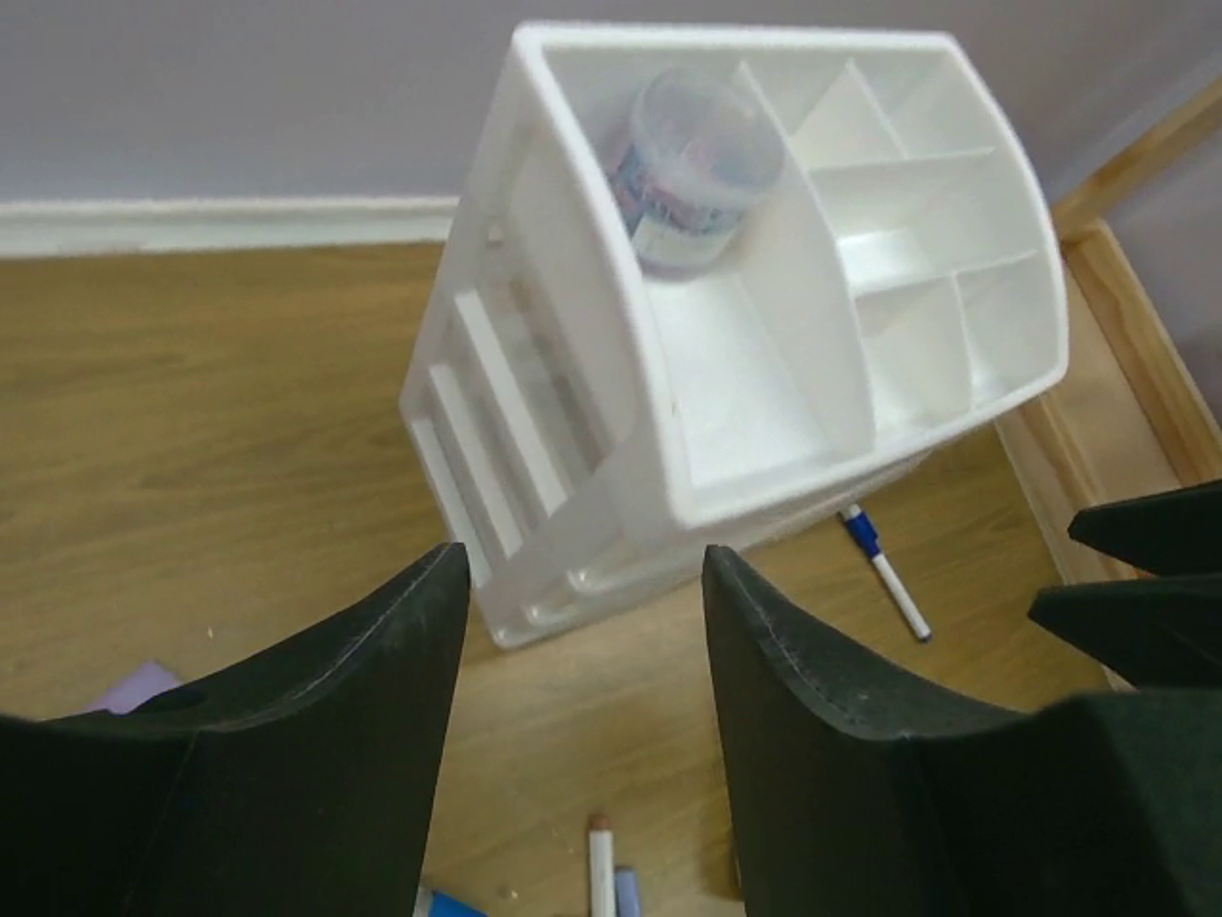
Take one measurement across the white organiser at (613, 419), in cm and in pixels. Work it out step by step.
True size ≈ 32.7 cm
Edges: (405, 384), (1015, 139)
Apparent size = √((1015 - 405)² + (384 - 139)²) = 657 px
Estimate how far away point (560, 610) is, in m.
0.363
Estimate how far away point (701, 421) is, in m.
0.275
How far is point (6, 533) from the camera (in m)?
0.358
